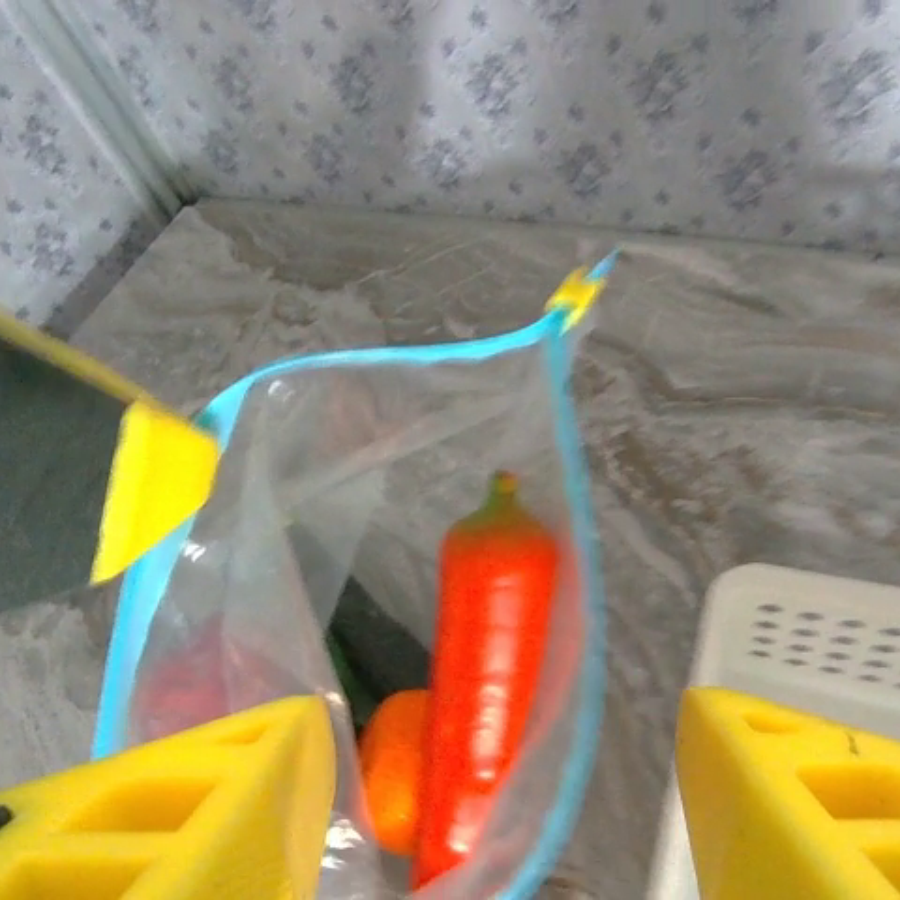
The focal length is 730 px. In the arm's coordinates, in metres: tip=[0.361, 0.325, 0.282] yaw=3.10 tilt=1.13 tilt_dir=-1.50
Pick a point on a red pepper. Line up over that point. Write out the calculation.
Red pepper: pixel (492, 657)
Spot straight below the gripper: below the image
Offset right in the image ~ -0.034 m
Offset up in the image ~ 0.065 m
Image right, in the arm's axes = (cos(yaw), sin(yaw)) = (cos(3.10), sin(3.10)) = (-0.999, 0.042)
Image up, in the arm's axes = (-sin(yaw), cos(yaw)) = (-0.042, -0.999)
Move = offset right * image right + offset up * image up = -0.034 * (-0.999, 0.042) + 0.065 * (-0.042, -0.999) = (0.031, -0.066) m
Target = tip + move = (0.361, 0.325) + (0.031, -0.066) = (0.392, 0.259) m
Length of the move = sqrt(0.031**2 + (-0.066)**2) = 0.073 m
Lined up already (within 0.02 m)? 0.073 >= 0.02, so no
